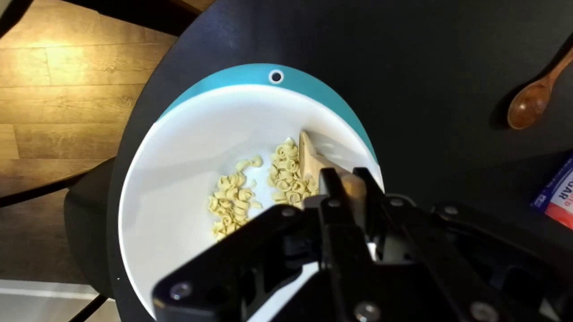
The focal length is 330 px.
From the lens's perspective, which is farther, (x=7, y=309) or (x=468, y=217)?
(x=7, y=309)

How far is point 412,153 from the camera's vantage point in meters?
0.466

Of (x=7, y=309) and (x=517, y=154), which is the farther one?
(x=7, y=309)

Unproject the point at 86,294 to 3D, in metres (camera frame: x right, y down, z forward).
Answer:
(-0.936, 0.614, 1.523)

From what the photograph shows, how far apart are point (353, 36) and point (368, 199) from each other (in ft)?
1.176

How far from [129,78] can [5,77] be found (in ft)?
1.937

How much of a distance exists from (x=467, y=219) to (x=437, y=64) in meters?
0.379

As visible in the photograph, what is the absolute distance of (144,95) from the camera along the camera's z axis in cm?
50.9

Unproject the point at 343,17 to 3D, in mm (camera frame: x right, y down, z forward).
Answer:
(73, -194, 441)

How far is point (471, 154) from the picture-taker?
0.454 metres

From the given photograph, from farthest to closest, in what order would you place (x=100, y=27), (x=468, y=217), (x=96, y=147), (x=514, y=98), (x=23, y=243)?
(x=23, y=243)
(x=96, y=147)
(x=100, y=27)
(x=514, y=98)
(x=468, y=217)

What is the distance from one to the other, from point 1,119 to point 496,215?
74.91 inches

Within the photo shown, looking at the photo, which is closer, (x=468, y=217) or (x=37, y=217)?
(x=468, y=217)

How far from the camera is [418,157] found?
466 mm

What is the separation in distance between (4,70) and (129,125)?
1380 millimetres

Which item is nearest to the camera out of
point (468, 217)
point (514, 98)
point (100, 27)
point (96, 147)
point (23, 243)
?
point (468, 217)

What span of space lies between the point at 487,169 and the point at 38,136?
1.732 metres

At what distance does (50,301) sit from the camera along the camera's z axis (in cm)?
149.8

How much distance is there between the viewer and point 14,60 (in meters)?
1.413

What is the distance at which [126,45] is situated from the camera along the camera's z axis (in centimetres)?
131.7

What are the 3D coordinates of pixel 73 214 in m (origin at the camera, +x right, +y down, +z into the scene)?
(-0.600, 0.148, 0.918)

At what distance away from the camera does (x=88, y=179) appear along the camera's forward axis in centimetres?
91.8

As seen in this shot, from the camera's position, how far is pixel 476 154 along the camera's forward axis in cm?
45.4
